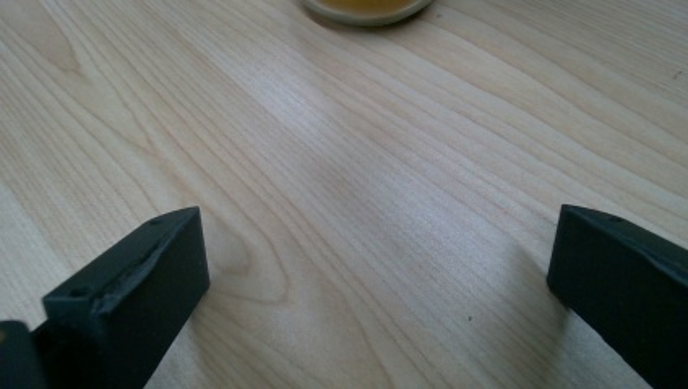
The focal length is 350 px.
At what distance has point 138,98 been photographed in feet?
0.451

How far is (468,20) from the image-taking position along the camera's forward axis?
0.151 m

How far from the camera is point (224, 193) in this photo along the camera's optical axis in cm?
11.8

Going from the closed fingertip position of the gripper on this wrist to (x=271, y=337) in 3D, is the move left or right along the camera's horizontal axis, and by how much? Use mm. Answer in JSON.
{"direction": "left", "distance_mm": 29}

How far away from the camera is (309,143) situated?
0.125 meters

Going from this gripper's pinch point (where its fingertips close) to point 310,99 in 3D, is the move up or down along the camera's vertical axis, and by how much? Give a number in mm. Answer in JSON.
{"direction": "up", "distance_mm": 42}

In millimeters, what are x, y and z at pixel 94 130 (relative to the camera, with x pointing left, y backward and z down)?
(93, -131, -24)

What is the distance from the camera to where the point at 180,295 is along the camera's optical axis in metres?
0.077

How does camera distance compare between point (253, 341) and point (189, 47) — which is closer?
point (253, 341)

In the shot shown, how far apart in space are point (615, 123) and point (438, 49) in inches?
2.78

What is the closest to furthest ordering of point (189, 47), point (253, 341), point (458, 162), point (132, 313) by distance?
point (132, 313) → point (253, 341) → point (458, 162) → point (189, 47)

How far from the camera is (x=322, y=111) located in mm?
132

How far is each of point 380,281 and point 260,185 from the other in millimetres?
50

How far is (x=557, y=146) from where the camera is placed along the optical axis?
123mm

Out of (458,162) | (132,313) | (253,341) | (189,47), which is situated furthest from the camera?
(189,47)

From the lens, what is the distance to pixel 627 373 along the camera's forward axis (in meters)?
0.093

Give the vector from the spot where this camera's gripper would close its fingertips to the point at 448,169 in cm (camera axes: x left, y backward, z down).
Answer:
(-2.7, -0.8, -1.5)

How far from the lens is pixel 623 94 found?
0.132 m

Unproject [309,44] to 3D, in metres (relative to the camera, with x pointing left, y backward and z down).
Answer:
(0.014, -0.147, -0.063)

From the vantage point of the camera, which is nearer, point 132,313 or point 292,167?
point 132,313

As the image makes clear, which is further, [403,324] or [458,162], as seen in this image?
[458,162]

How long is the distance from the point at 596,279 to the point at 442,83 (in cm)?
8.9

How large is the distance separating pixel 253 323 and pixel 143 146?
0.076m

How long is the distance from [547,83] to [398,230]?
3.39 inches

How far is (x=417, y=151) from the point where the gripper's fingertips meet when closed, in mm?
29

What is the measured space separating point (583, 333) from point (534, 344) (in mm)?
15

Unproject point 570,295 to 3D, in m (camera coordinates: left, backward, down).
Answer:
(-0.052, -0.081, 0.023)
